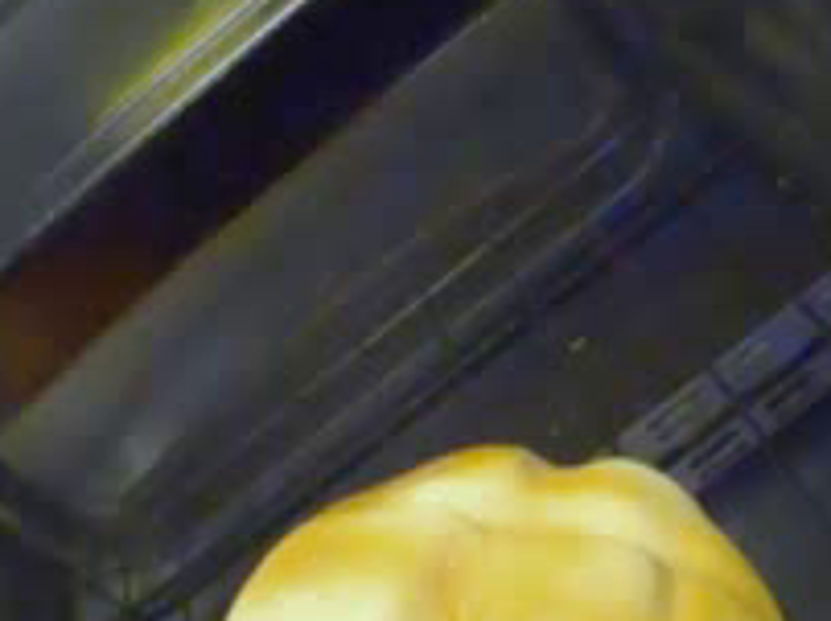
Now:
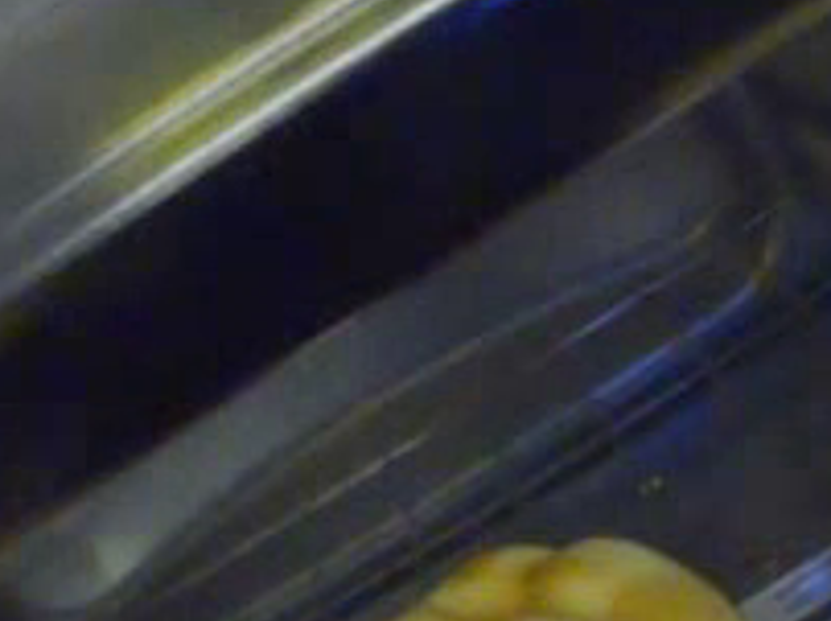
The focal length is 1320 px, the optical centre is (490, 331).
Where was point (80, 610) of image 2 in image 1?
[116, 503]
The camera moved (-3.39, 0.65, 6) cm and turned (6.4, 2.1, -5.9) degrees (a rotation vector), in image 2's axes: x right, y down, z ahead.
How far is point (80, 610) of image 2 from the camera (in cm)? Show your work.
Same point in image 1: (116, 503)
Lens distortion: too large to triangulate
Depth ~ 33.0 cm
